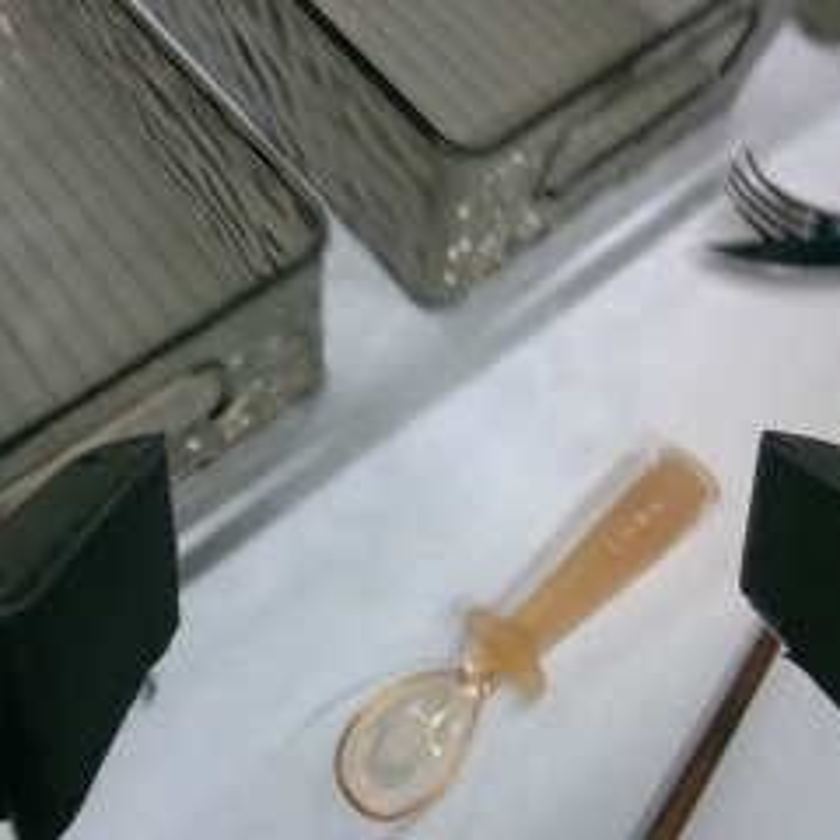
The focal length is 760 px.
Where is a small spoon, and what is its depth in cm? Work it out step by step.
Location: (404, 740)
Edges: (350, 801), (691, 459)
Span in the image = sqrt((691 - 350)**2 + (801 - 459)**2) = 483 px
Actual span ~ 13.0 cm
Distance = focal length * actual span / span in the image = 760 * 13.0 / 483 = 20.5 cm
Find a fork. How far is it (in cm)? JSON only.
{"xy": [775, 211], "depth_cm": 26.0}
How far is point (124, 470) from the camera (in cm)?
8.9
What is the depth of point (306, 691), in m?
0.201
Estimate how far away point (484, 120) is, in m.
0.266
